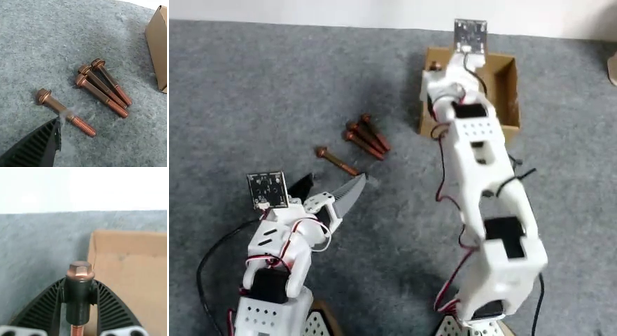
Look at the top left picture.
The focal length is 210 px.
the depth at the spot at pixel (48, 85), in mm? The spot at pixel (48, 85) sits about 246 mm away.
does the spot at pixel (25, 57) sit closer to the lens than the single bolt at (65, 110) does no
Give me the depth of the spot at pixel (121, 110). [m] Estimated at 0.244 m.
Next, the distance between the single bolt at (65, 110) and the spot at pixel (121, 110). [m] Just about 0.067 m.
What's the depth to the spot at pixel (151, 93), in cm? I'd say 28.8 cm.
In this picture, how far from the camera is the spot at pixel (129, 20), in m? Roughly 0.409 m.
